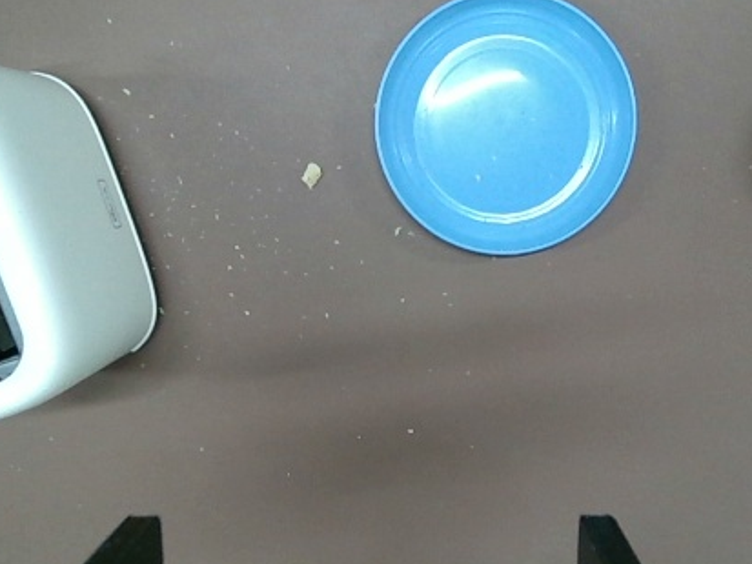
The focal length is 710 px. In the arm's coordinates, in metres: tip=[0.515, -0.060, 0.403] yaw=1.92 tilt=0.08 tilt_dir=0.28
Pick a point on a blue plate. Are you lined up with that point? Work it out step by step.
Blue plate: at (507, 110)
Going straight down, the gripper lands at: (407, 259)
Error right in the picture ≈ 0.079 m
Error up in the picture ≈ 0.115 m
Picture right, in the arm's axes = (cos(yaw), sin(yaw)) = (cos(1.92), sin(1.92)) = (-0.342, 0.940)
Picture up, in the arm's axes = (-sin(yaw), cos(yaw)) = (-0.940, -0.342)
Move = error right × picture right + error up × picture up = 0.079 × (-0.342, 0.940) + 0.115 × (-0.940, -0.342) = (-0.135, 0.035) m
Target = tip + move = (0.515, -0.060) + (-0.135, 0.035) = (0.380, -0.025) m
Length of the move = √((-0.135)² + 0.035²) = 0.139 m
Lined up (within 0.02 m)? 0.139 ≥ 0.02, so no
